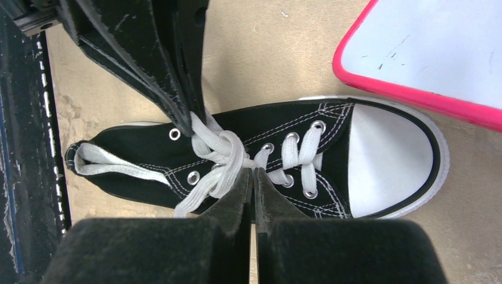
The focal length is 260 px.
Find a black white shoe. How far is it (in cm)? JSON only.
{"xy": [351, 153], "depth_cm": 14.7}
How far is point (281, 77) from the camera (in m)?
0.195
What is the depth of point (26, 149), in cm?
25.7
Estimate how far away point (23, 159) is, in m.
0.258
